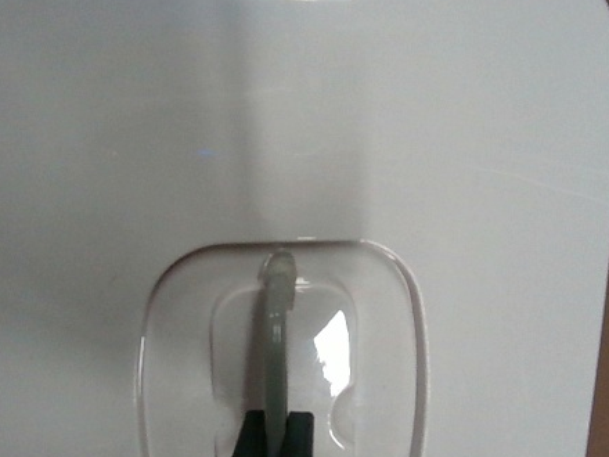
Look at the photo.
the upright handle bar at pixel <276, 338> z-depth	6.6 inches.
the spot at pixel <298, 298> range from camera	6.9 inches.
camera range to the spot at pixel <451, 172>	6.8 inches.
